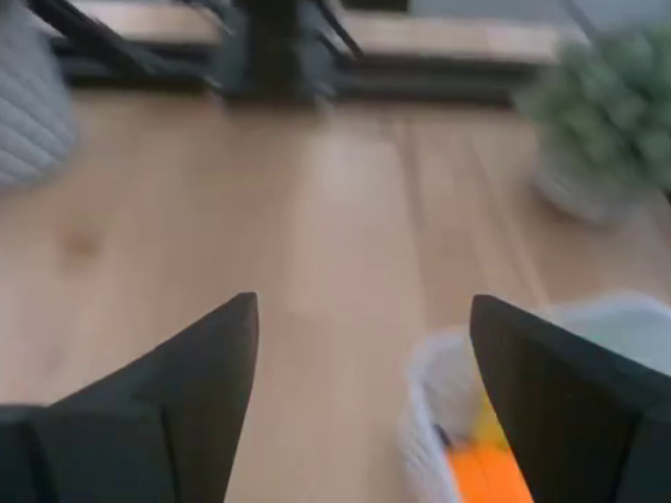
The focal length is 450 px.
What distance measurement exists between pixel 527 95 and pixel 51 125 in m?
0.385

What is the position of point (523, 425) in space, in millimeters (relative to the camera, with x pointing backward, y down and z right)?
(-87, 33, 35)

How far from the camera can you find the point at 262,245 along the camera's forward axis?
34.3cm

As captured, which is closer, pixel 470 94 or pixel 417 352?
pixel 417 352

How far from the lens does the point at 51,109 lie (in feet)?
1.149

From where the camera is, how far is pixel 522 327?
8.9 centimetres

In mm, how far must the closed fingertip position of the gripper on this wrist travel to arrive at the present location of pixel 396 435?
185

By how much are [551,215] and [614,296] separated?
0.084 m

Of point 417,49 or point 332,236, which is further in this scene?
point 417,49

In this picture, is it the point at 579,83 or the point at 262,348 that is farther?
the point at 579,83

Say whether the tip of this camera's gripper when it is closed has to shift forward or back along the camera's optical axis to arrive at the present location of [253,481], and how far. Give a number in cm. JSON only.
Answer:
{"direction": "forward", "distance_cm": 13.5}

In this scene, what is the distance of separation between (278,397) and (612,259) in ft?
0.943

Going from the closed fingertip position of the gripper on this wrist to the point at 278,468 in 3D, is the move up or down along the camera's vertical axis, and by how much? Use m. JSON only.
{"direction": "down", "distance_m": 0.103}

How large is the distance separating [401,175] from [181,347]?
1.162ft

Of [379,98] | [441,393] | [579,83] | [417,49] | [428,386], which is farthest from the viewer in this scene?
[417,49]

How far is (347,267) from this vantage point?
340 mm

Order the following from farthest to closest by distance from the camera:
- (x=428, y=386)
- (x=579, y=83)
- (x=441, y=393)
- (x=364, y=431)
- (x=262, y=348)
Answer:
(x=579, y=83) > (x=262, y=348) > (x=364, y=431) > (x=441, y=393) > (x=428, y=386)

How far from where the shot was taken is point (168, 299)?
0.307 meters

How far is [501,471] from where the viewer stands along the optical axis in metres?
0.213

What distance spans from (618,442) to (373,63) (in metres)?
0.478

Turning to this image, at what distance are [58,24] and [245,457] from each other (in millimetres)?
392

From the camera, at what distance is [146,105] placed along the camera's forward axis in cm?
43.3

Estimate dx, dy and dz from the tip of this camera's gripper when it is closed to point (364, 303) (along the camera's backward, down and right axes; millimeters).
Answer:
(-212, 19, 14)

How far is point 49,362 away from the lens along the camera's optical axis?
0.888 ft

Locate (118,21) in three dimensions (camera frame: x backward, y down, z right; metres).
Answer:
(-0.494, -0.259, -0.245)

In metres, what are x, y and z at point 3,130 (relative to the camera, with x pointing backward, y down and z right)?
(-0.317, -0.088, -0.242)

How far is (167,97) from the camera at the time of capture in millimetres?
444
